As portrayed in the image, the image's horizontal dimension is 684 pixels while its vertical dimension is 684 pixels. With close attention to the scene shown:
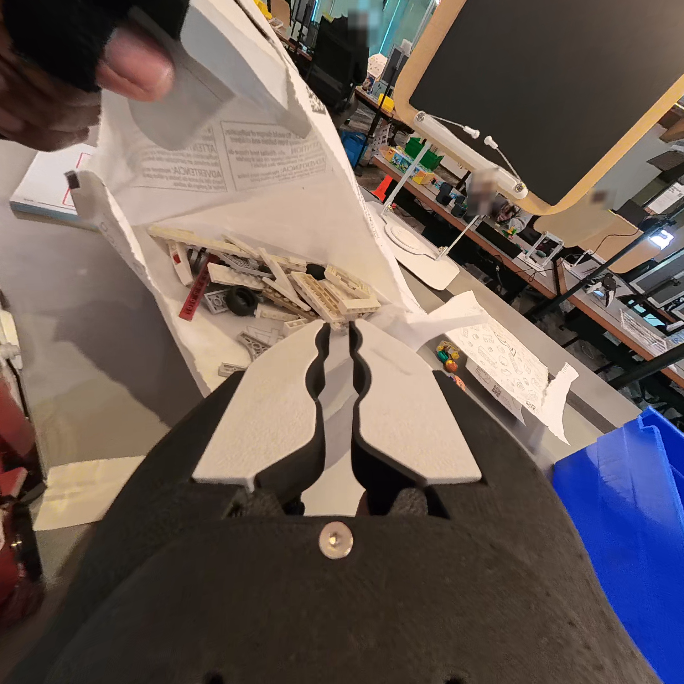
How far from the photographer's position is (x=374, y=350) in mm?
105

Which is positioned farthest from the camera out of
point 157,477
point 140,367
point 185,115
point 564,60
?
point 564,60

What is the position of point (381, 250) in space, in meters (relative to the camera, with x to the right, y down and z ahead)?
(0.020, -0.046, 0.145)

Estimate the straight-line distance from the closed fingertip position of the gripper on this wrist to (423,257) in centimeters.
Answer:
42.9

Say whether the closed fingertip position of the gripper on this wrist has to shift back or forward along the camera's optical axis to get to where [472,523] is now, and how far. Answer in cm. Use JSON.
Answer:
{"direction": "back", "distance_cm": 8.9}

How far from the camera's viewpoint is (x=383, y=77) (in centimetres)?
313.4

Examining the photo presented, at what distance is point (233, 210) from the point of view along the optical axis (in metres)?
0.158

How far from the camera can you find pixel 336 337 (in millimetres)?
156

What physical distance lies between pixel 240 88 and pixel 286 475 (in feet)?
0.440

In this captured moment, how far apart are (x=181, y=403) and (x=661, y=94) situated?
637 mm

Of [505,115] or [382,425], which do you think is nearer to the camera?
[382,425]

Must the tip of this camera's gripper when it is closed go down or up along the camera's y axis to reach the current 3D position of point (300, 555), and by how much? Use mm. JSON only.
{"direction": "down", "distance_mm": 44}

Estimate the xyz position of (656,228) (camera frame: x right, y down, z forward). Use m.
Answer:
(1.335, -0.482, 1.219)

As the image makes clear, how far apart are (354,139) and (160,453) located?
14.722 ft

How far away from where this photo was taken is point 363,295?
149 millimetres

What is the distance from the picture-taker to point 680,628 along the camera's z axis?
0.126 metres

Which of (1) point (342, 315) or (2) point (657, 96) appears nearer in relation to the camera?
(1) point (342, 315)

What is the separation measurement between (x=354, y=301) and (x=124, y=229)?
10.7cm

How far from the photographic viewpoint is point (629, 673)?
40 millimetres

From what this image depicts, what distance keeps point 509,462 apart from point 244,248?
156mm

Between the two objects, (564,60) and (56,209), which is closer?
(56,209)

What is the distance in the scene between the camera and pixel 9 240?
19.9 cm

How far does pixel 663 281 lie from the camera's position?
71.58 inches

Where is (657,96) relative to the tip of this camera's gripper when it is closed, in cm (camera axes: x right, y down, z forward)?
(39.8, -30.0, 21.7)

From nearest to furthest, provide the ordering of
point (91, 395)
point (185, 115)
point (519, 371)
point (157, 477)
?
point (157, 477)
point (185, 115)
point (91, 395)
point (519, 371)

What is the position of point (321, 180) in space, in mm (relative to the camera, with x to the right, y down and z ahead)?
(-10, -80, 141)

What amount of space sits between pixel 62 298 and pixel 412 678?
10.16 inches
